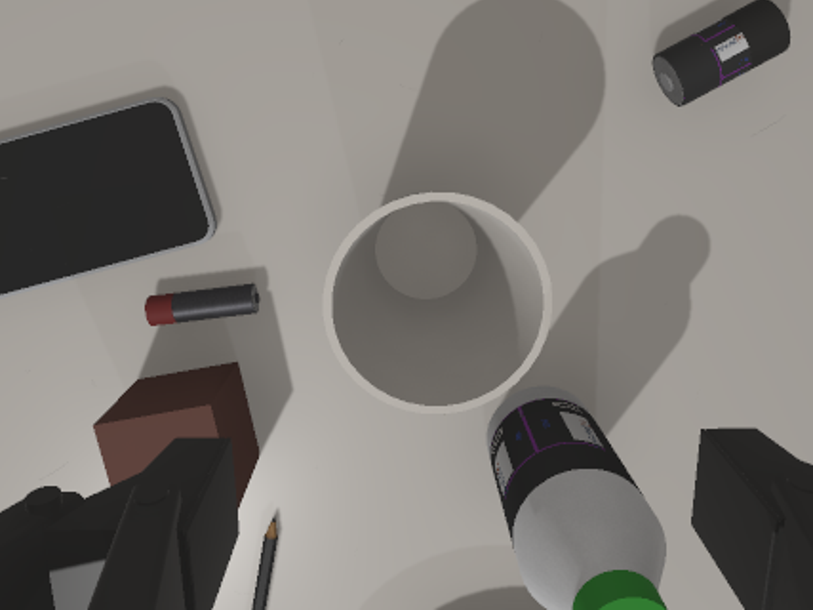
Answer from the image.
Question: Distance from the jaw tips to the phone at 63,204 along the approach axis? Roughly is fine.
Answer: 20 cm

Question: If I wanted my jaws lined up with the battery at 722,52, how far would I slide sideways? Roughly is fine.
Answer: right by 12 cm

Question: Would you need to slide right to line up with the block at 178,416? (yes/no)
Answer: no

Question: how far ahead of the gripper tips is the battery at 722,52 along its axis
Roughly is fine.
Answer: 19 cm

Question: What's the camera's distance to the block at 178,416? Roughly is fine.
Answer: 29 cm

Question: What's the left-right separation from the fingertips to the phone at 63,204? Roughly is fine.
Answer: left by 17 cm

